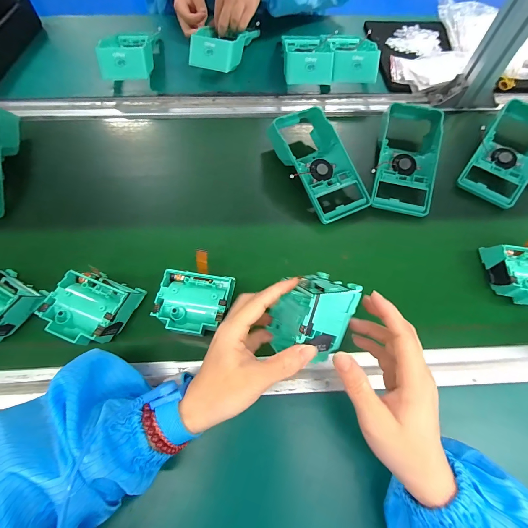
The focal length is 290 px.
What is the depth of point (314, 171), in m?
0.390
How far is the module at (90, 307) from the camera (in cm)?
31.3
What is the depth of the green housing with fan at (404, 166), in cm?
42.4
